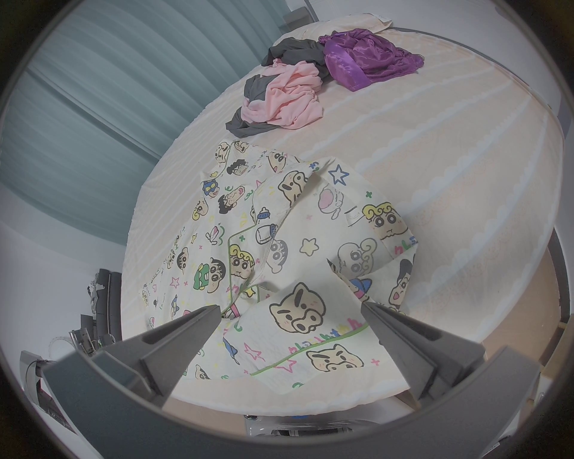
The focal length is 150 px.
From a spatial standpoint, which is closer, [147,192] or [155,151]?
[147,192]

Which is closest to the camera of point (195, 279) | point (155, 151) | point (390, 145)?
point (390, 145)

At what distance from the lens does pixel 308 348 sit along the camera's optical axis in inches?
4.77

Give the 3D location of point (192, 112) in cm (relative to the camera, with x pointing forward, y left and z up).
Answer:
(100.1, 81.0, 100.4)

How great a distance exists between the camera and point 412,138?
0.158m

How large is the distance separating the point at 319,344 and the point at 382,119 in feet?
1.008

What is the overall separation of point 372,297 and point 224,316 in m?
0.192

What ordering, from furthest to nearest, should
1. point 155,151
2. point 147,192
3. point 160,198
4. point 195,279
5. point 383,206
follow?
point 155,151
point 147,192
point 160,198
point 195,279
point 383,206

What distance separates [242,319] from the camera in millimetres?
144

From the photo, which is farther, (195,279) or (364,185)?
(195,279)

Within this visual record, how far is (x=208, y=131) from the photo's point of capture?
1.740ft

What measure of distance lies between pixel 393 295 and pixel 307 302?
76 mm

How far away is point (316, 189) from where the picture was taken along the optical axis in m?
0.207

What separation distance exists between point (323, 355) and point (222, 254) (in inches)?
7.62

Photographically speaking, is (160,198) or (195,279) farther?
(160,198)

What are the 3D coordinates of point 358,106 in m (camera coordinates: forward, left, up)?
(0.219, -0.129, 0.223)

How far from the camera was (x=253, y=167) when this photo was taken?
0.255m

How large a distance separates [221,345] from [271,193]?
0.705 feet

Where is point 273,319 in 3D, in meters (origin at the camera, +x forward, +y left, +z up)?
(0.129, 0.012, -0.082)

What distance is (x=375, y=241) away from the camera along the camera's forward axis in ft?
0.478

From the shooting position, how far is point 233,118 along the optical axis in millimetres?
378

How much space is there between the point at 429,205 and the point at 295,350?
203 millimetres

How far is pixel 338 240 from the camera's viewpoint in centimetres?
16.7
